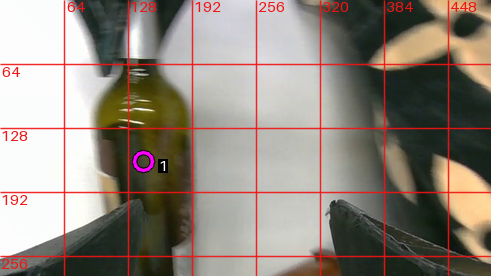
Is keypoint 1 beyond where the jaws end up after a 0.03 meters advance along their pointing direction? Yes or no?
yes
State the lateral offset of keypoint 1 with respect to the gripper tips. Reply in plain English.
With respect to the gripper tips, the lateral displacement of keypoint 1 is 0.07 meters left.
